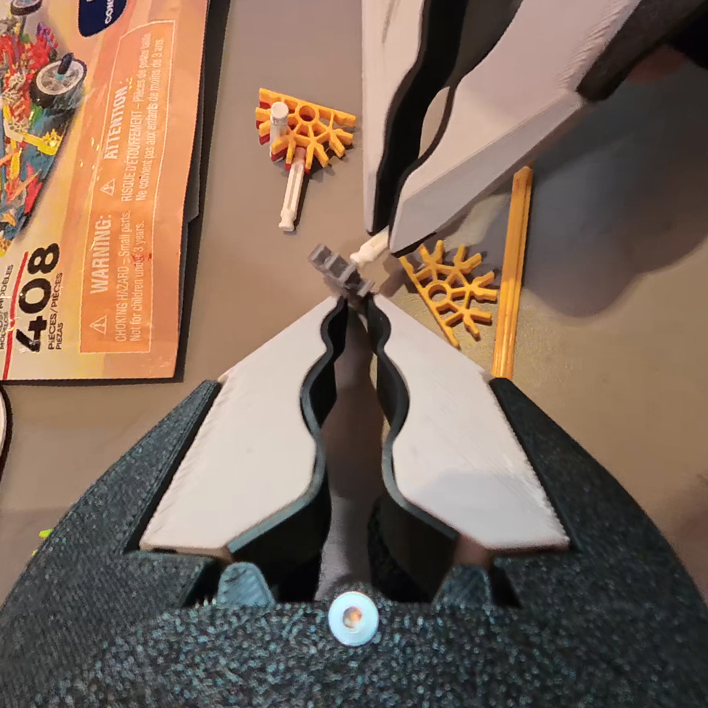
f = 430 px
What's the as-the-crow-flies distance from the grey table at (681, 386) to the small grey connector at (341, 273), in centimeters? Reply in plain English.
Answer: Roughly 10.7 centimeters.
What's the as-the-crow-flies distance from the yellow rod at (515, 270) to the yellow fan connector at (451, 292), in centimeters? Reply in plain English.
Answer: Roughly 2.2 centimeters.
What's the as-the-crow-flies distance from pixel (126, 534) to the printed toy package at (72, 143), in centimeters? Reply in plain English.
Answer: Roughly 20.5 centimeters.
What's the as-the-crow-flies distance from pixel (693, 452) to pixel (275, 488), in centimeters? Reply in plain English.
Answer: Roughly 11.9 centimeters.
